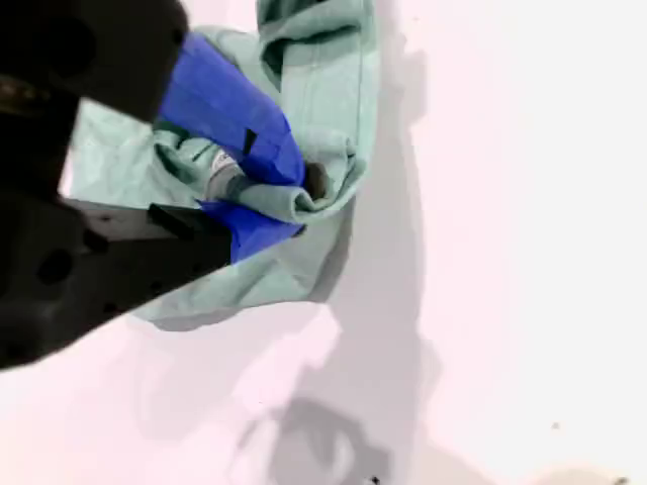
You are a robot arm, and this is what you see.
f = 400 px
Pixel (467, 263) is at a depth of 120mm.
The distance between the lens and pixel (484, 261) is 118mm.
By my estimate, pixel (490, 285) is 116mm from the camera.
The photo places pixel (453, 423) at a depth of 118mm.
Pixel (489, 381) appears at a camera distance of 114mm.
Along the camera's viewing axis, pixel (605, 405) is 99mm out.
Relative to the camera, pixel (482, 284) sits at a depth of 117mm.
